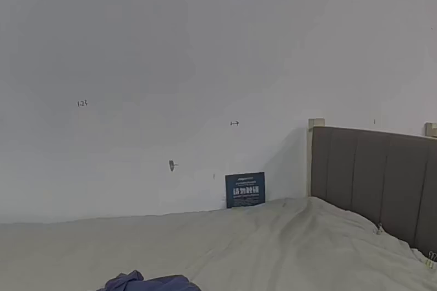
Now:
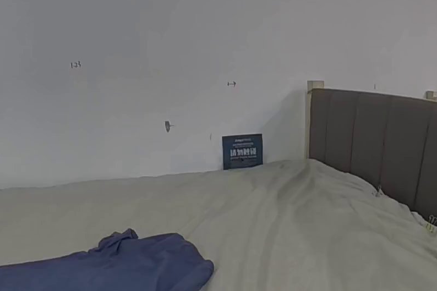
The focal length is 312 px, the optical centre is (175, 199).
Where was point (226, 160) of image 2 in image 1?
[229, 199]
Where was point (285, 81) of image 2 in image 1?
[287, 119]
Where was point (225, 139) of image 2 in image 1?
[228, 178]
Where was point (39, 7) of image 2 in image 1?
[48, 45]
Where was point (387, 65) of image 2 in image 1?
[386, 99]
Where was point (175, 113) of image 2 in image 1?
[178, 151]
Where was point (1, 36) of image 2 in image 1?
[9, 72]
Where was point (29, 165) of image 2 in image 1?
[35, 201]
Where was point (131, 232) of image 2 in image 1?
[137, 274]
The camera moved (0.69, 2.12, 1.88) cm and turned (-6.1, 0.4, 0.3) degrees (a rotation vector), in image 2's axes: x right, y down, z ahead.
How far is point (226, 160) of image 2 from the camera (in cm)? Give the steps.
Same point in image 1: (229, 199)
Lens distortion: small
With the camera's turn undone = (229, 199) rotated by (6.1, -0.4, -0.3) degrees = (227, 165)
Parallax in y = 165 − 160 = 5 px, too small to triangulate
Depth ≈ 130.7 cm
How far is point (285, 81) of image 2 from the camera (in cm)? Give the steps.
Same point in image 1: (287, 119)
Lens distortion: too large to triangulate
Depth ≈ 121.3 cm
